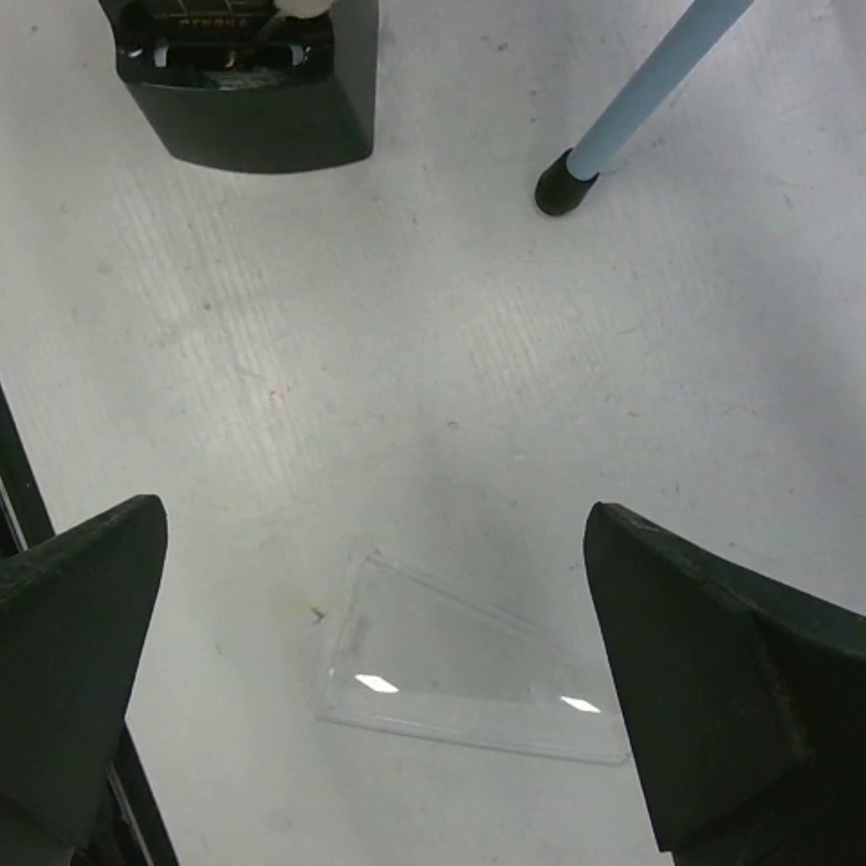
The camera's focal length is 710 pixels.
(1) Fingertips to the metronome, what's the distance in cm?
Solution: 17.7 cm.
